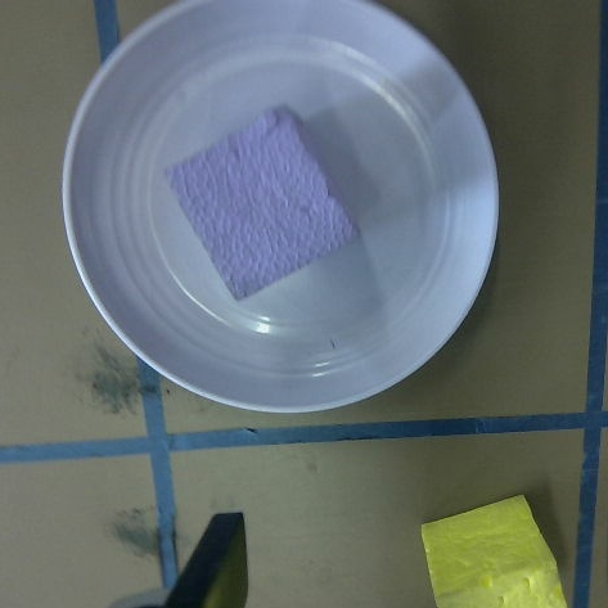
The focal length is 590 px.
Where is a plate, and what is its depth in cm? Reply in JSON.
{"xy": [438, 295], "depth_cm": 29.6}
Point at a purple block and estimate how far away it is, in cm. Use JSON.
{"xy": [262, 219], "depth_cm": 23.1}
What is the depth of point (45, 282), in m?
0.30
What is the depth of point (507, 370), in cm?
32.3
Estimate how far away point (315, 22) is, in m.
0.27
